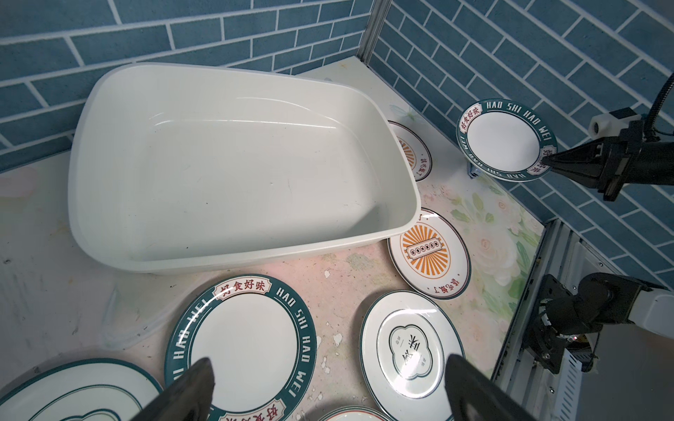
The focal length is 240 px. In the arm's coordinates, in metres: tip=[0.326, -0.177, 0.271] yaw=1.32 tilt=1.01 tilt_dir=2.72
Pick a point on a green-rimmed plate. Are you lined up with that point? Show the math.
Green-rimmed plate: pixel (246, 325)
Spot straight below the gripper: (272, 374)
Error right in the picture ≈ -0.040 m
Error up in the picture ≈ 0.055 m
Picture right, in the arm's axes = (cos(yaw), sin(yaw)) = (cos(1.32), sin(1.32)) = (0.248, 0.969)
Picture up, in the arm's axes = (-sin(yaw), cos(yaw)) = (-0.969, 0.248)
Move = error right × picture right + error up × picture up = -0.040 × (0.248, 0.969) + 0.055 × (-0.969, 0.248) = (-0.063, -0.025) m
Goal = tip + move = (0.326, -0.177) + (-0.063, -0.025) = (0.263, -0.202) m
Length of the move = √((-0.063)² + (-0.025)²) = 0.068 m
Lined up (within 0.02 m)? 0.068 ≥ 0.02, so no
